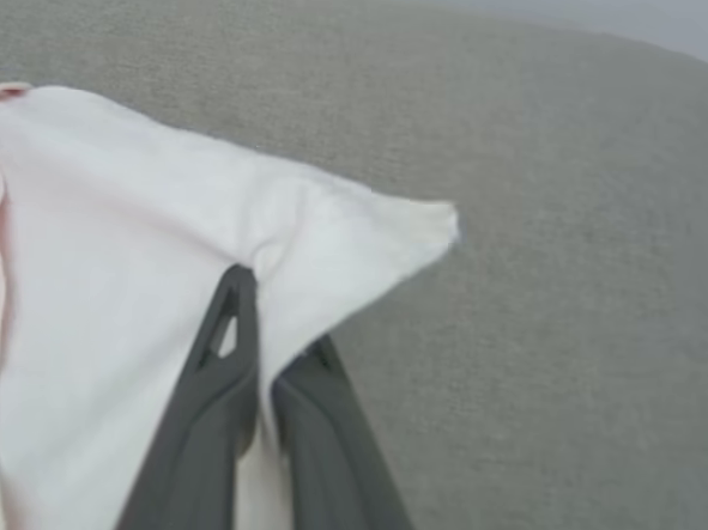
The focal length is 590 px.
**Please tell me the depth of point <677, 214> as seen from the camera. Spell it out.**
Twelve inches

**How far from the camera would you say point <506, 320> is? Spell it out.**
Ten inches

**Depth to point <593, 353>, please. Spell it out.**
Ten inches

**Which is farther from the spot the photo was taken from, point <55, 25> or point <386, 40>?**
Point <386, 40>

